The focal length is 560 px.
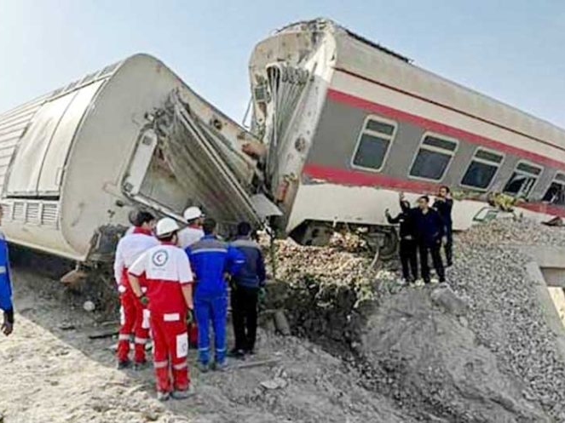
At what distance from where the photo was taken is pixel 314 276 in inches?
322

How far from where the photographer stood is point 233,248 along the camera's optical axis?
226 inches

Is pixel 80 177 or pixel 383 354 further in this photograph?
pixel 383 354

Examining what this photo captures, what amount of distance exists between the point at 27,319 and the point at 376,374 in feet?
14.5

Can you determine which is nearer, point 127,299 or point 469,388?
point 127,299

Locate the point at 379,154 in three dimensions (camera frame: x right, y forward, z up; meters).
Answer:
(1.45, 8.53, 0.86)

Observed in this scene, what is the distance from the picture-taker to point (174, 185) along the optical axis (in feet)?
21.7

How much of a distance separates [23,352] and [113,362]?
3.53ft

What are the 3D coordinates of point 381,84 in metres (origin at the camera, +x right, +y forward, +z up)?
(1.39, 8.03, 1.80)

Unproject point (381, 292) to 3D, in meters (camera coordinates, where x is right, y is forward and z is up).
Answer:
(1.35, 7.78, -1.11)

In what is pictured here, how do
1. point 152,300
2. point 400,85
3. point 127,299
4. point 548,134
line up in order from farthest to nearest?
1. point 548,134
2. point 400,85
3. point 127,299
4. point 152,300

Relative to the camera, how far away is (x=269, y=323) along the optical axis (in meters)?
7.28

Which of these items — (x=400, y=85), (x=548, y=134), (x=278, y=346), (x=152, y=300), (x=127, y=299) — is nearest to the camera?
(x=152, y=300)

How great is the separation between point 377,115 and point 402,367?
11.4 feet

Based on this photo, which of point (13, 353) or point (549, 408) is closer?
point (13, 353)

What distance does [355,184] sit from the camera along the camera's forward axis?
831 cm

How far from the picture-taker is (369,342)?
7.35 metres

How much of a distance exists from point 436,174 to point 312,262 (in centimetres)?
274

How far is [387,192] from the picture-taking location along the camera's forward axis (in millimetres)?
8849

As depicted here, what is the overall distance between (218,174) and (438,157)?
4.40m

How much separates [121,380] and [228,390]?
3.17ft

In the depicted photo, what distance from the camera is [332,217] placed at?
8.02m

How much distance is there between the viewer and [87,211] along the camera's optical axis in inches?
227
